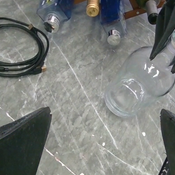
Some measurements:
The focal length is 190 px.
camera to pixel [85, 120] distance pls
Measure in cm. 42.0 centimeters
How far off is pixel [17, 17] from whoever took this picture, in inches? 21.3 inches
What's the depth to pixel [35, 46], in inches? 19.6 inches
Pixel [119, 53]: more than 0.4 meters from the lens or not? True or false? True
